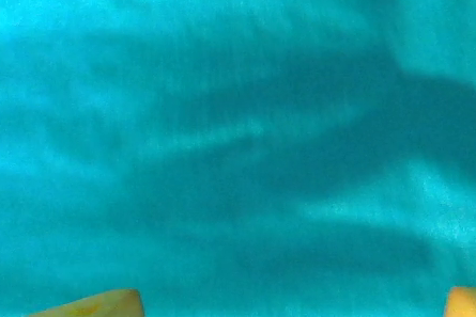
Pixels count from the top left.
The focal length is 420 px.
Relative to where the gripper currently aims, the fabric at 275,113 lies 0 centimetres to the left and 4 centimetres up.
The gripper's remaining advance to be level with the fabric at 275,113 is 3 centimetres.
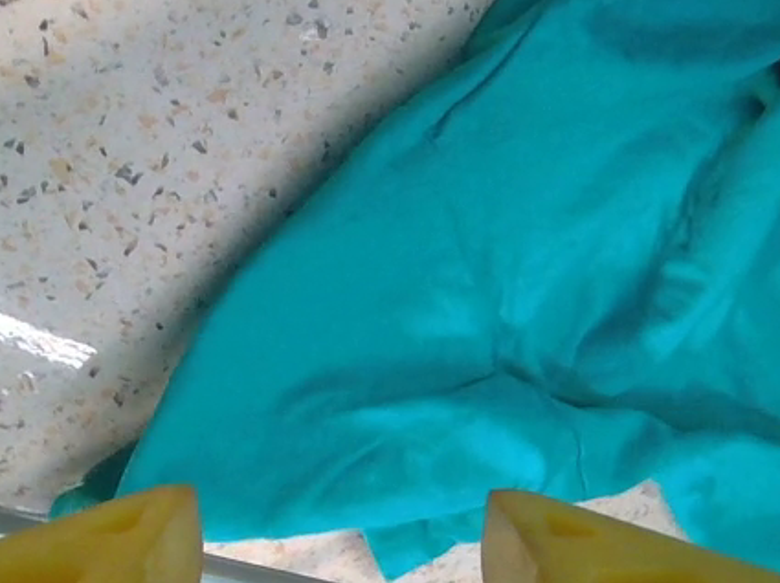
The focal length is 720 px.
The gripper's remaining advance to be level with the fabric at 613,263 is 15 centimetres.
